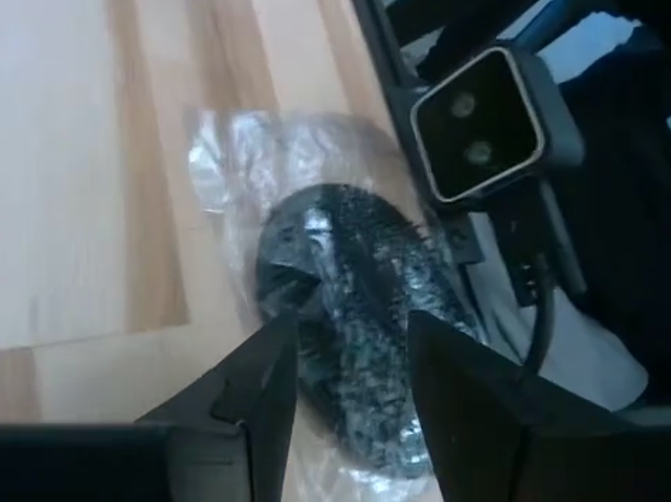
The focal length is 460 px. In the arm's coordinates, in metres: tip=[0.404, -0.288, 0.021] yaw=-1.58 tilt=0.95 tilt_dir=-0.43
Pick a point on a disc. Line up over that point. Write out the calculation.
Disc: pixel (356, 311)
Going straight down, the gripper lands at: (317, 352)
Offset right in the picture ≈ 0.012 m
Offset up in the picture ≈ 0.013 m
Picture right, in the arm's axes = (cos(yaw), sin(yaw)) = (cos(-1.58), sin(-1.58)) = (-0.009, -1.000)
Picture up, in the arm's axes = (-sin(yaw), cos(yaw)) = (1.000, -0.009)
Move = offset right × picture right + offset up × picture up = 0.012 × (-0.009, -1.000) + 0.013 × (1.000, -0.009) = (0.013, -0.012) m
New position = tip + move = (0.404, -0.288) + (0.013, -0.012) = (0.417, -0.300) m
Distance to move = √(0.013² + (-0.012)²) = 0.018 m
Lined up before the move (within 0.02 m)? 0.018 < 0.02, so yes
